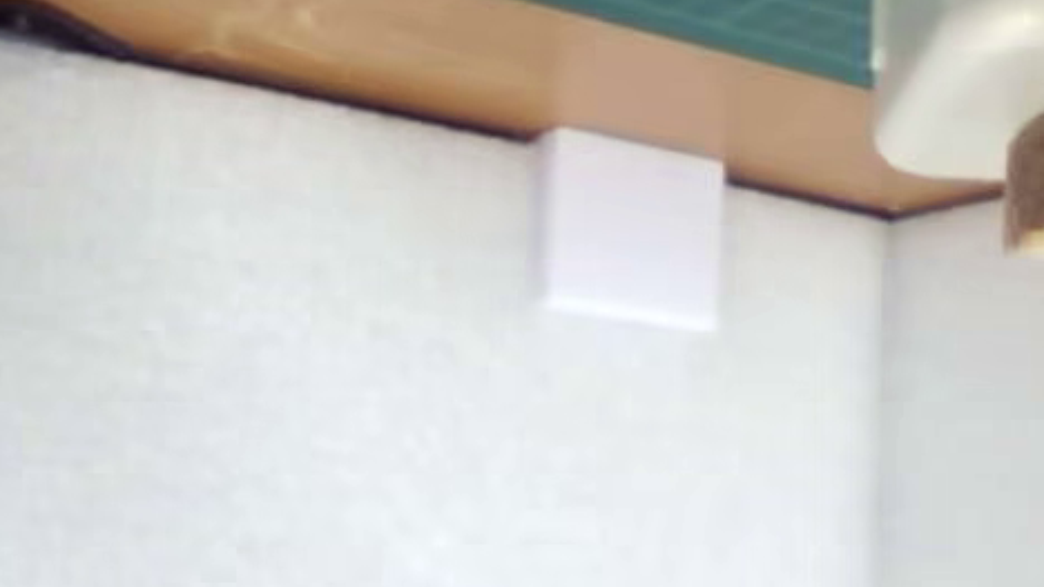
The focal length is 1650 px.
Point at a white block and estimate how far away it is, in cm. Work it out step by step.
Pixel: (627, 190)
Endpoints: (624, 321), (632, 144)
Size in pixels = √((632 − 624)² + (321 − 144)²) = 177 px
Real size ≈ 6.9 cm
Depth = focal length × real size ÷ size in pixels = 1650 × 6.9 ÷ 177 = 64.3 cm
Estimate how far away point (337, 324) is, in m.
0.584
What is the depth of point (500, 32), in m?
0.530
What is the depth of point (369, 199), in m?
0.597
